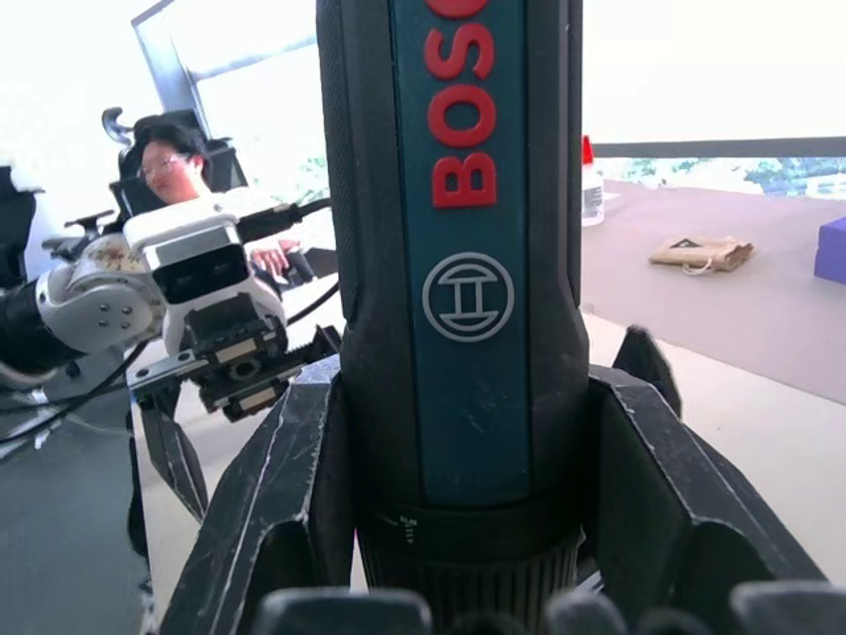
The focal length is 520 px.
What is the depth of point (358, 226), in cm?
6.9
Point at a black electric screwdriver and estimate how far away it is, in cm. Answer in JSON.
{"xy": [454, 95], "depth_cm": 6.3}
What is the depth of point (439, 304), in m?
0.07
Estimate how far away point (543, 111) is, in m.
0.06
